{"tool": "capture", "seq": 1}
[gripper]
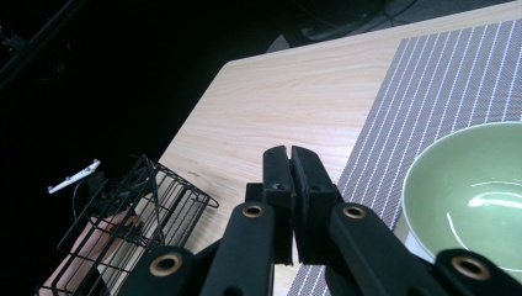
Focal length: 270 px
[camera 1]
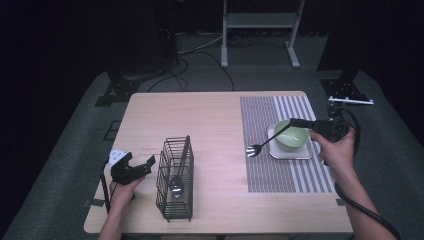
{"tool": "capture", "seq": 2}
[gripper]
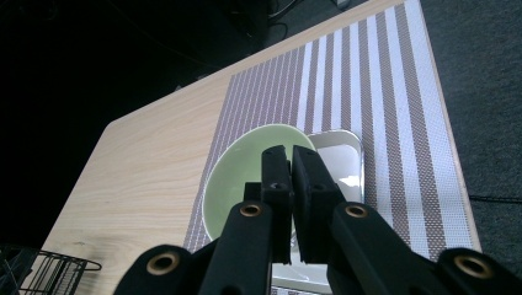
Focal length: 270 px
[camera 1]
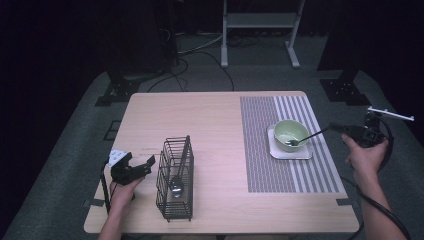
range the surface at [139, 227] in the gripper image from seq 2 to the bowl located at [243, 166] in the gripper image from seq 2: 25 centimetres.
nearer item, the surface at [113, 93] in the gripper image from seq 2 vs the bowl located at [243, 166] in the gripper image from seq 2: The bowl located at [243, 166] in the gripper image from seq 2.
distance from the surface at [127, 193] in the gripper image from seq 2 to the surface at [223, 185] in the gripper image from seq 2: 32 centimetres.
